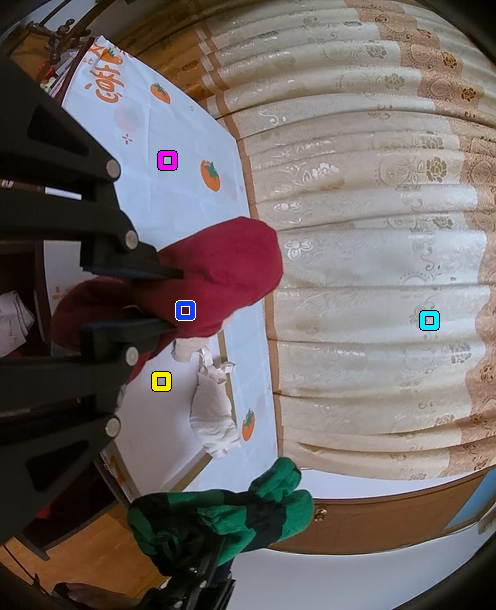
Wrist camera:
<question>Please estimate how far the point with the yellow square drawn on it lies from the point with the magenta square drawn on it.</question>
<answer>35.1 cm.</answer>
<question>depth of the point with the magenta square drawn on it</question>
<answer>33.7 cm.</answer>
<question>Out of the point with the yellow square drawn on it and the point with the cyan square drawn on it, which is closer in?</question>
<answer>The point with the yellow square drawn on it.</answer>
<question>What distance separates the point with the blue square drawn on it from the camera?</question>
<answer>10.4 cm.</answer>
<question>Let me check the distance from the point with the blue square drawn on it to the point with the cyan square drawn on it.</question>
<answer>68.2 cm.</answer>
